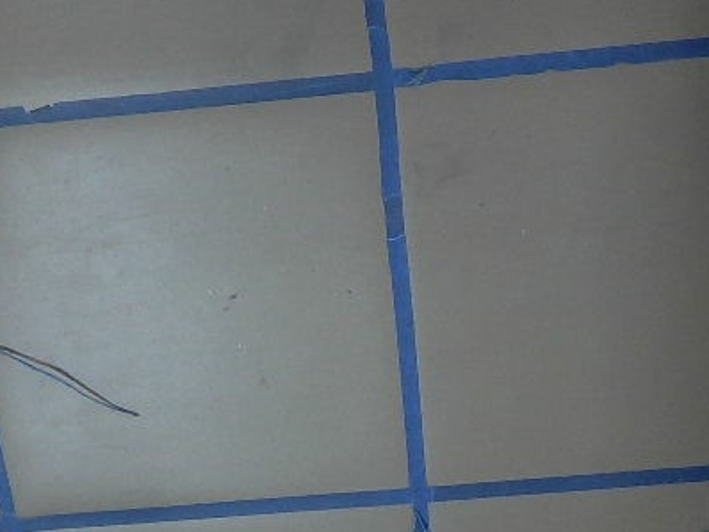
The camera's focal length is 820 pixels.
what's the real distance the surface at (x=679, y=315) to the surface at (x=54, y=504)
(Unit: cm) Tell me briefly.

Straight line: 38.0 centimeters.

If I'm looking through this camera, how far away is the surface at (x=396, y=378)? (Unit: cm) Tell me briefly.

About 46.9 centimeters.

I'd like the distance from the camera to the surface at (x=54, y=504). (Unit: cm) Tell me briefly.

The surface at (x=54, y=504) sits about 50.0 centimeters away.

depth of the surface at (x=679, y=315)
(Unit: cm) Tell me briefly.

I'd estimate 45.1 centimeters.

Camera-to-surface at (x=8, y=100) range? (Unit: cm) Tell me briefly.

Somewhere near 44.2 centimeters.

